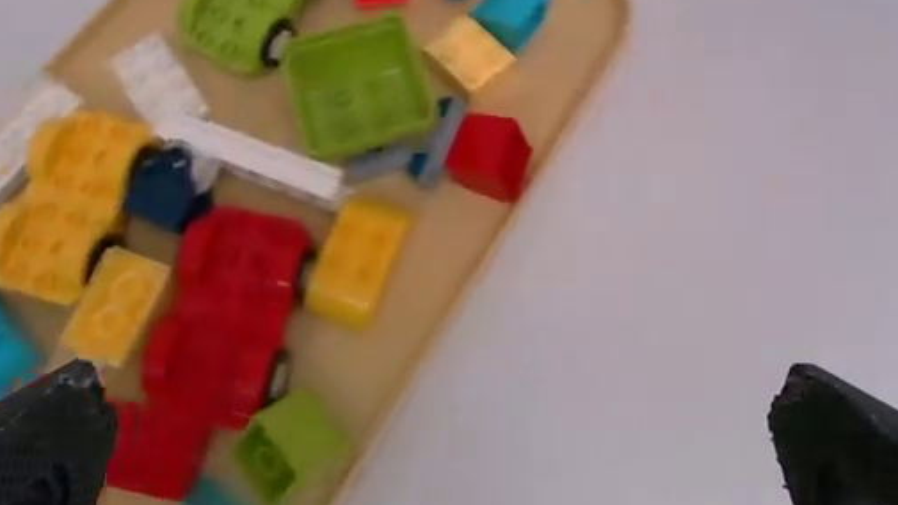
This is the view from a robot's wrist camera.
If a loop walks image rows from top to bottom, which of the green block at pixel 358,82 or the yellow studded plastic block at pixel 125,288 does it hit first? Format: JSON
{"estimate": "the green block"}
Because of the yellow studded plastic block at pixel 125,288, which side of the frame is the safe lane, right or left? Format: JSON
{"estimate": "right"}
If the gripper moves right in the camera's view, relative to the yellow studded plastic block at pixel 125,288 is it heading away from it or toward it? Format: JSON
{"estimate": "away from it"}
